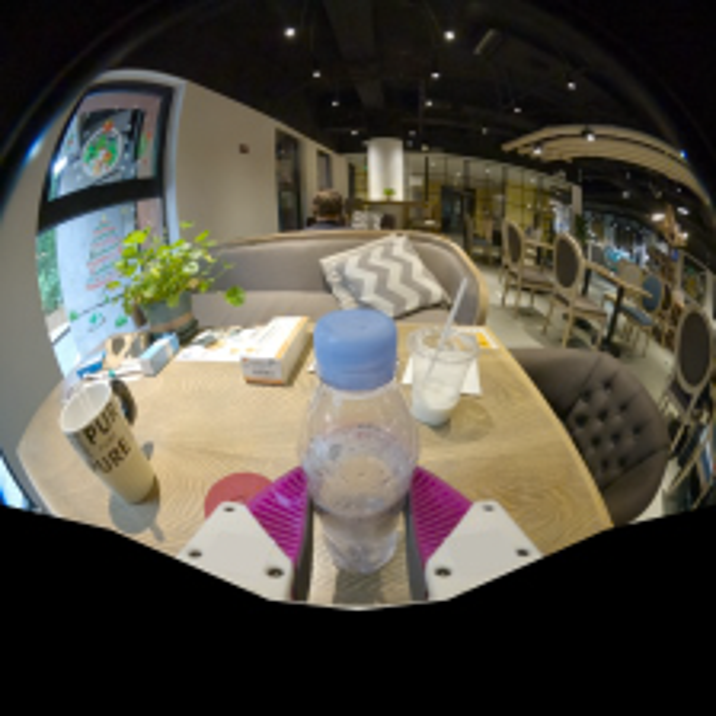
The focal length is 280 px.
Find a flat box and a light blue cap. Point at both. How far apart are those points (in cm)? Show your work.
Flat box: at (263, 346), depth ≈ 44.0 cm
Light blue cap: at (356, 346), depth ≈ 8.7 cm
Difference in the image plane ≈ 15.7 cm
Depth difference = 44.0 - 8.7 = 35.3 cm
Straight-line distance = √(difference in the image plane² + depth difference²) = √(15.7² + 35.3²) = 38.6 cm
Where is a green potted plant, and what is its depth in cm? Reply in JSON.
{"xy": [161, 282], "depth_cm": 48.3}
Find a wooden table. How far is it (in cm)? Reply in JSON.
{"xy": [225, 423], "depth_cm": 35.6}
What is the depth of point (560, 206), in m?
4.55
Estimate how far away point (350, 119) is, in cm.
368.5
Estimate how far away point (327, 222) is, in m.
1.63
